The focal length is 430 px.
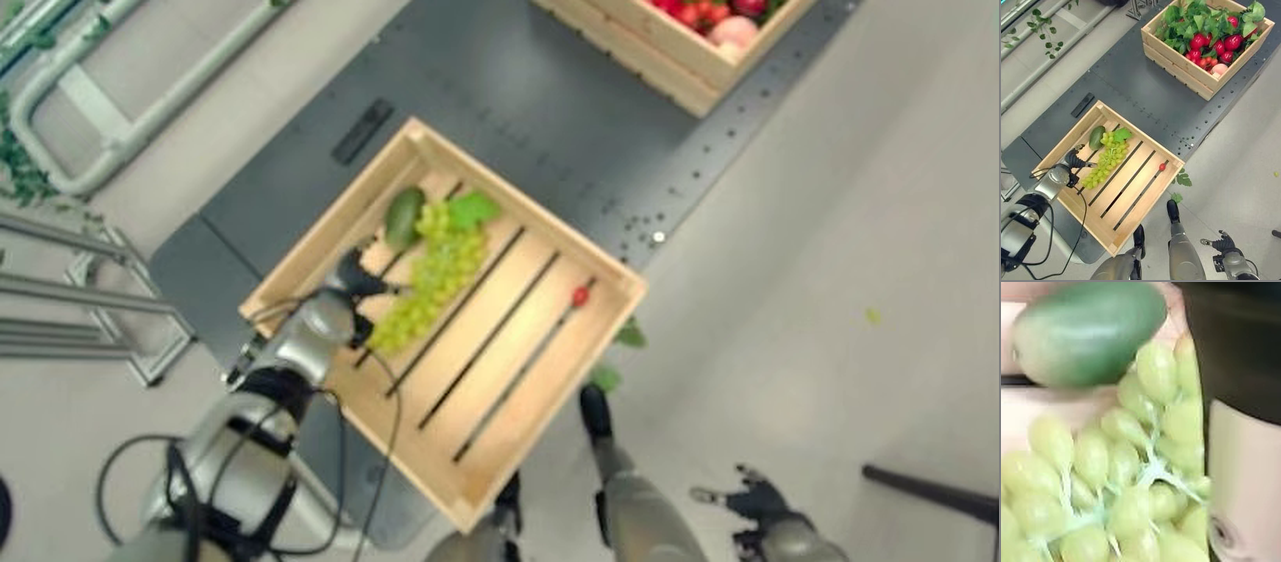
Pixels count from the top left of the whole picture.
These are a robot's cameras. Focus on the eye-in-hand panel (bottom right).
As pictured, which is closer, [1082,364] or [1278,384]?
[1278,384]

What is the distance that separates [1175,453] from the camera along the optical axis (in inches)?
9.31

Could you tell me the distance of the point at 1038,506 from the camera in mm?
191

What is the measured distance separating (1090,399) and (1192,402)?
0.080m

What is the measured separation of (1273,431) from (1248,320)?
0.020m

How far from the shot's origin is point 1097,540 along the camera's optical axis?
0.670ft

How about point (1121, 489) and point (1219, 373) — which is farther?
point (1121, 489)

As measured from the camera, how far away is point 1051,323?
246mm

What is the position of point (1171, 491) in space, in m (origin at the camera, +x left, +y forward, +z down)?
(-0.014, 0.234, 0.035)

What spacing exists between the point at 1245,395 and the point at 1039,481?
0.144 m

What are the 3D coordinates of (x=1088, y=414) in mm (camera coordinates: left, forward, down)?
(34, 283, -4)

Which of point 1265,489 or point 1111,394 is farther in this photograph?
point 1111,394

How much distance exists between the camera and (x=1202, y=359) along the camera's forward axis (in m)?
0.073

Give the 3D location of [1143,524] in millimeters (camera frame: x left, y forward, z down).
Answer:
(0, 218, 49)

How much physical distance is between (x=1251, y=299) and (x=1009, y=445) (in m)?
0.206

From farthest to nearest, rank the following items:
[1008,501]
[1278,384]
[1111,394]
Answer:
[1111,394], [1008,501], [1278,384]

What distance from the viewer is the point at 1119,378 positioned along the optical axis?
274 millimetres

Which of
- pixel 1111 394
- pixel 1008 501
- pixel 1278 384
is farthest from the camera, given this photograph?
pixel 1111 394

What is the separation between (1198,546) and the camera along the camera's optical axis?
0.226 metres

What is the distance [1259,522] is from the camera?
0.085 metres

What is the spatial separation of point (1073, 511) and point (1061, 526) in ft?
0.038

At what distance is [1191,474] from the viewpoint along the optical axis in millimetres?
239
